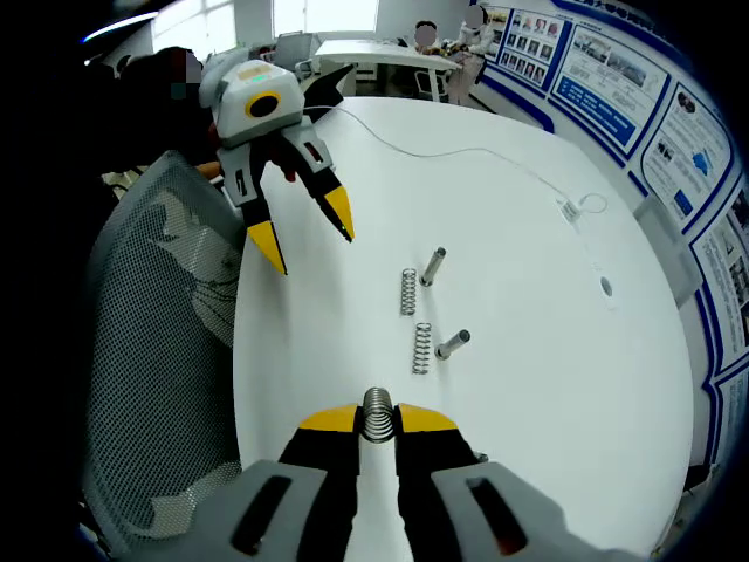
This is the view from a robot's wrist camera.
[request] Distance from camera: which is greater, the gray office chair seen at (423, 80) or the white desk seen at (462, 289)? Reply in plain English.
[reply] Between the white desk seen at (462, 289) and the gray office chair seen at (423, 80), the one that lies farther from the camera is the gray office chair.
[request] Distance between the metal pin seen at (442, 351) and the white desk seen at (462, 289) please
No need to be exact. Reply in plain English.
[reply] The estimated distance from the white desk seen at (462, 289) to the metal pin seen at (442, 351) is 9 cm.
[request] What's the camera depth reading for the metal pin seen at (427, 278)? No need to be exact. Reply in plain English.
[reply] The depth of the metal pin seen at (427, 278) is 27 cm.
